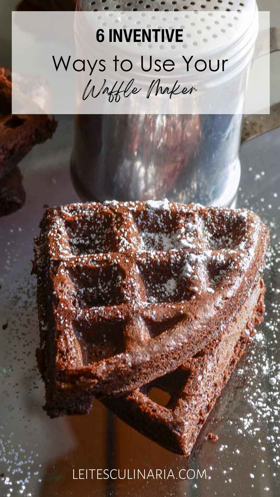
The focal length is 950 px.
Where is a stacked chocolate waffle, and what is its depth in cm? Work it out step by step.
Pixel: (145, 308)
Opposite edges: (88, 412), (203, 207)
Apparent size = sqrt((203 - 88)^2 + (412 - 207)^2) = 235 px
Real size ≈ 8.9 cm
Depth = focal length * real size / apparent size = 950 * 8.9 / 235 = 36.0 cm
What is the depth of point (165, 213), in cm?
38.2
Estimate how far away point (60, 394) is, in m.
0.336
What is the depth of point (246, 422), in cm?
38.0
